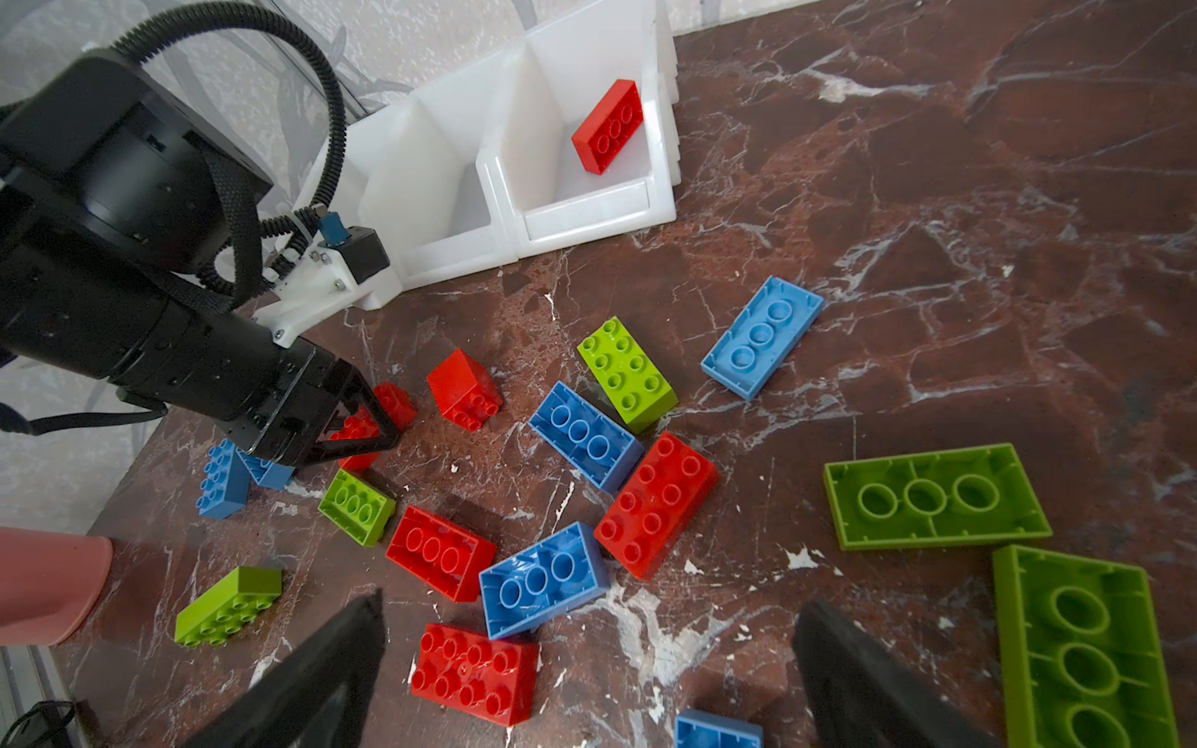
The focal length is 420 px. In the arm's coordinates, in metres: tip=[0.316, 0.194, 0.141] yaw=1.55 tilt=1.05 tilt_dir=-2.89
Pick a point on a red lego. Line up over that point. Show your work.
Red lego: pixel (667, 489)
Spot straight below the gripper: (696, 626)
Offset right in the picture ≈ -0.002 m
Offset up in the picture ≈ 0.055 m
Picture right, in the arm's axes = (cos(yaw), sin(yaw)) = (cos(1.55), sin(1.55)) = (0.021, 1.000)
Picture up, in the arm's axes = (-sin(yaw), cos(yaw)) = (-1.000, 0.021)
Move = offset right × picture right + offset up × picture up = -0.002 × (0.021, 1.000) + 0.055 × (-1.000, 0.021) = (-0.055, -0.001) m
New position = tip + move = (0.316, 0.194) + (-0.055, -0.001) = (0.261, 0.193) m
Length of the move = √((-0.055)² + (-0.001)²) = 0.055 m
Lined up before the move (within 0.02 m)? 0.055 ≥ 0.02, so no
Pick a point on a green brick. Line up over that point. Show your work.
Green brick: pixel (954, 497)
Spot straight below the gripper: (696, 626)
Offset right in the picture ≈ 0.108 m
Offset up in the picture ≈ 0.038 m
Picture right, in the arm's axes = (cos(yaw), sin(yaw)) = (cos(1.55), sin(1.55)) = (0.021, 1.000)
Picture up, in the arm's axes = (-sin(yaw), cos(yaw)) = (-1.000, 0.021)
Move = offset right × picture right + offset up × picture up = 0.108 × (0.021, 1.000) + 0.038 × (-1.000, 0.021) = (-0.036, 0.109) m
New position = tip + move = (0.316, 0.194) + (-0.036, 0.109) = (0.280, 0.303) m
Length of the move = √((-0.036)² + 0.109²) = 0.115 m
Lined up before the move (within 0.02 m)? 0.115 ≥ 0.02, so no
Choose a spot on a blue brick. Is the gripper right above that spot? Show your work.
Blue brick: pixel (742, 362)
Spot straight below the gripper: (696, 626)
Offset right in the picture ≈ 0.045 m
Offset up in the picture ≈ 0.119 m
Picture right, in the arm's axes = (cos(yaw), sin(yaw)) = (cos(1.55), sin(1.55)) = (0.021, 1.000)
Picture up, in the arm's axes = (-sin(yaw), cos(yaw)) = (-1.000, 0.021)
Move = offset right × picture right + offset up × picture up = 0.045 × (0.021, 1.000) + 0.119 × (-1.000, 0.021) = (-0.118, 0.047) m
New position = tip + move = (0.316, 0.194) + (-0.118, 0.047) = (0.198, 0.241) m
Length of the move = √((-0.118)² + 0.047²) = 0.127 m
Lined up (within 0.02 m)? 0.127 ≥ 0.02, so no
